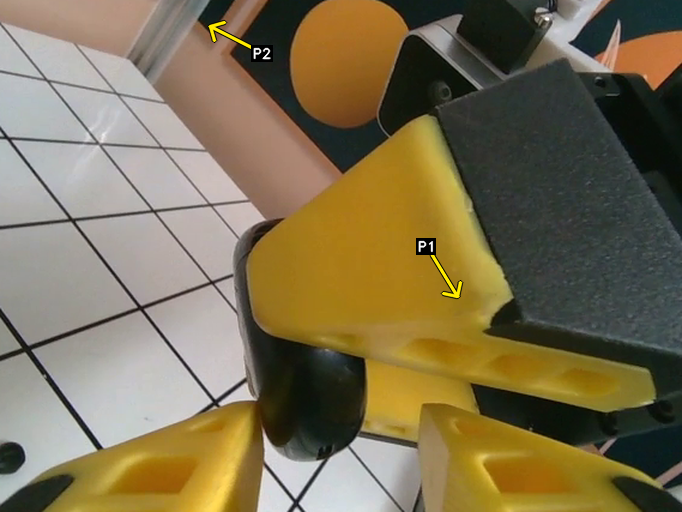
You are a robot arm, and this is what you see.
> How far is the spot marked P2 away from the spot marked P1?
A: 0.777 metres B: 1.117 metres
A
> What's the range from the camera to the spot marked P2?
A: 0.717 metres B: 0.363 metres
A
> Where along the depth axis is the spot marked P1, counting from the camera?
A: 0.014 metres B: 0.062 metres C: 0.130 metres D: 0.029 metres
B
